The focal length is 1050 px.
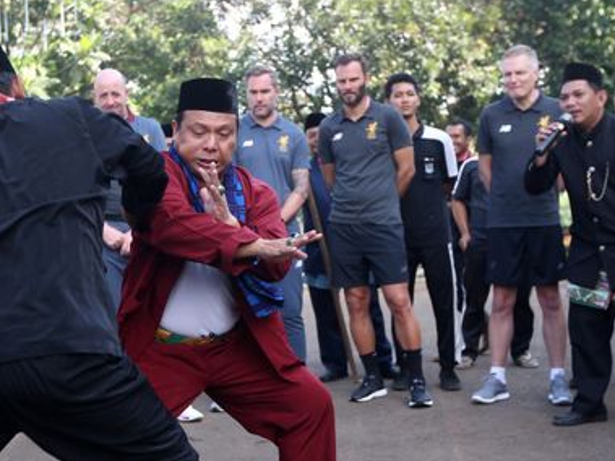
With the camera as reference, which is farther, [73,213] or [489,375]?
[489,375]

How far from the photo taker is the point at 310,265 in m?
8.61

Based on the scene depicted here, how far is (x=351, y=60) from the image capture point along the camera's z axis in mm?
7388

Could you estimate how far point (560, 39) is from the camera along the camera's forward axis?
25984mm

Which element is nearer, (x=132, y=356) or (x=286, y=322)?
(x=132, y=356)

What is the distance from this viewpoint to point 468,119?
84.4 ft

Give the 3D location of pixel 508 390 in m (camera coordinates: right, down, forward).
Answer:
(1.41, 1.13, 7.48)

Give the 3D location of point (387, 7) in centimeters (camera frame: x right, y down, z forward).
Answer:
(171, -484, 2343)

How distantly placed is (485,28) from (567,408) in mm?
19795

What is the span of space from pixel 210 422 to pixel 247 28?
19.3 m

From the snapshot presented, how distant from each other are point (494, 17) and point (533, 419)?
19721mm

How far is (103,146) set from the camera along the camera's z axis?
3.42 meters

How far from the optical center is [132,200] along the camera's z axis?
148 inches

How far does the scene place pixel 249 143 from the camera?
7.60m

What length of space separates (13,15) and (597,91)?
18.6m

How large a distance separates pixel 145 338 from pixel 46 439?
0.95 m

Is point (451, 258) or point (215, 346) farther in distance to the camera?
point (451, 258)

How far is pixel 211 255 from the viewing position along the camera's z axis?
12.9 feet

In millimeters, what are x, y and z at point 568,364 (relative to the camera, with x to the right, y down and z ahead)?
(2074, 1069, 8484)

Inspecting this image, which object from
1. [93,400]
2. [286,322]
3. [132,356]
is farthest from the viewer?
[286,322]

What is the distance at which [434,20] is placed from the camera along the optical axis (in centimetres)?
2359

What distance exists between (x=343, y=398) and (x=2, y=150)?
15.5ft

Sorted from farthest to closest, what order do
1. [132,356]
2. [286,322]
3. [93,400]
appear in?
1. [286,322]
2. [132,356]
3. [93,400]
